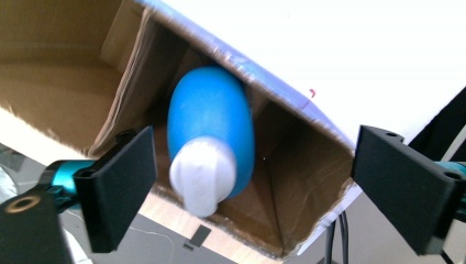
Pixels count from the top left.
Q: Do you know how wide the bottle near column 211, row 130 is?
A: 5.1 centimeters.
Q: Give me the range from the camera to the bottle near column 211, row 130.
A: 12.9 centimeters.
